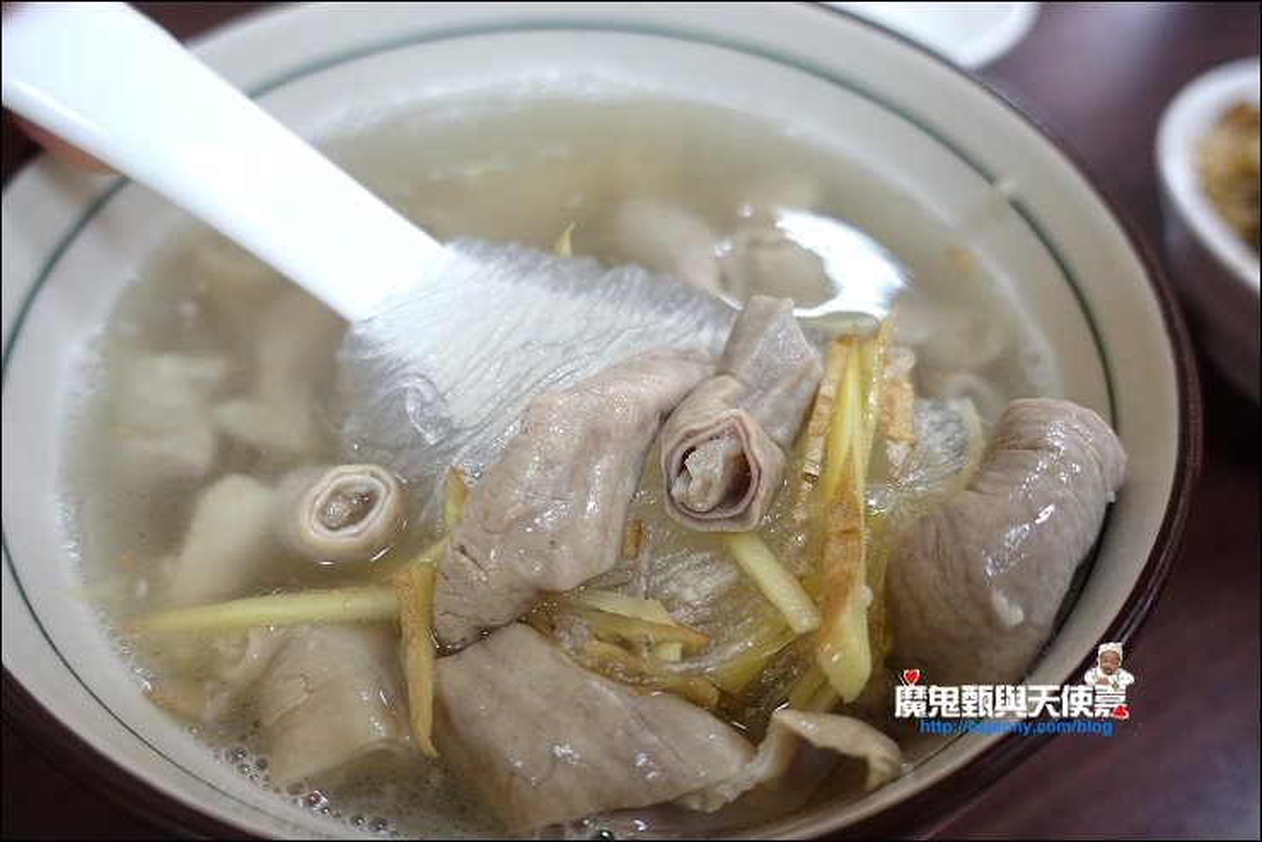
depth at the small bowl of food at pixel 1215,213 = 24 centimetres
